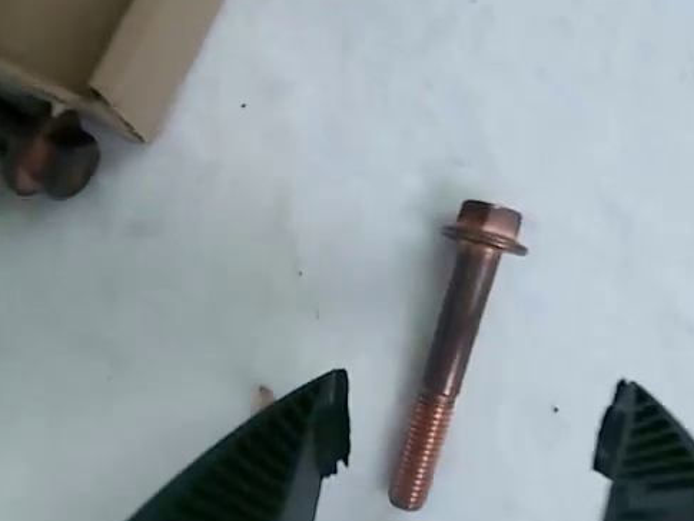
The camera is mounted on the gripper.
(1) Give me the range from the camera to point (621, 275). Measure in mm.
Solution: About 162 millimetres.
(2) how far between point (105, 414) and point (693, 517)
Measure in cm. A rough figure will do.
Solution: About 12 centimetres.
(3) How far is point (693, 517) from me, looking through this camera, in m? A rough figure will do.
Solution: About 0.08 metres.
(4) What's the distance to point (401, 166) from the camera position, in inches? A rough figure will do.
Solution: About 6 inches.
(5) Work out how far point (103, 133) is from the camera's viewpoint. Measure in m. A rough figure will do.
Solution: About 0.15 metres.
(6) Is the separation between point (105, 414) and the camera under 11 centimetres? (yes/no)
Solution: No.
